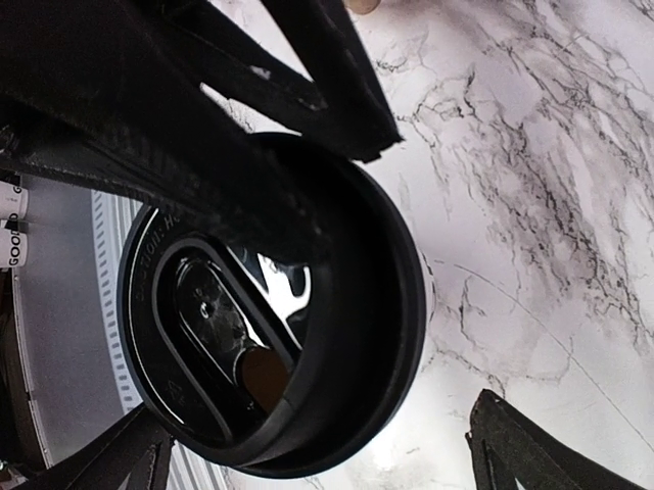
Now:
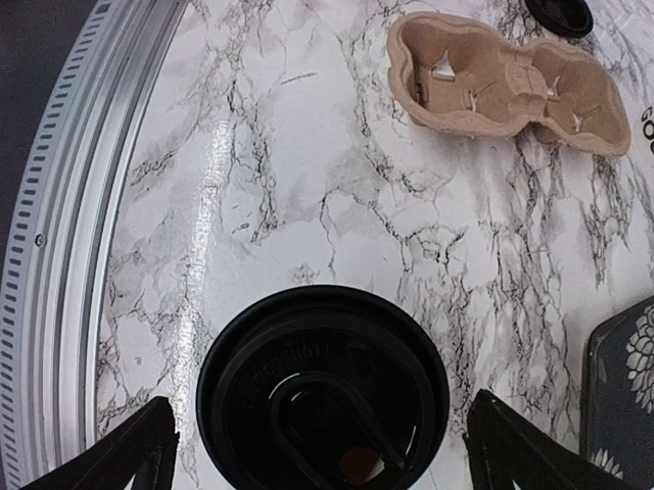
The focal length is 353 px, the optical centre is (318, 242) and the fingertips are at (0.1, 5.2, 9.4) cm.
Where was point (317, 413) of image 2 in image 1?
[199, 295]
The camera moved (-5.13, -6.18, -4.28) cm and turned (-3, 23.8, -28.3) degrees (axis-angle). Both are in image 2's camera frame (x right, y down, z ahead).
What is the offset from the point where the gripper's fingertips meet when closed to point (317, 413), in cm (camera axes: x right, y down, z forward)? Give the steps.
In image 1: (199, 295)
Lens distortion: significant, but it mostly cancels in the depth
With the camera's turn undone = (199, 295) rotated by (3, -23.8, 28.3) degrees = (-8, 166)
Parallax in x = -8 - 317 = -325 px
Pixels from centre = -8 - 318 = -326 px
Depth = (focal length * move right - pixels from centre * move ahead) / parallax = (353 * (-5.13) - (-326) * (-4.28)) / (-325) = (-1810.89 - 1395.28) / (-325) = -3206.17 / (-325) = 9.9 cm
Right of the camera: about 0.0 cm
Down from the camera: about 5.2 cm
Offset = (right, down, depth) - fingertips = (0.0, 5.2, 9.9) - (0.1, 5.2, 9.4) = (-0.1, 0.0, 0.5) cm
Between the fingers? yes
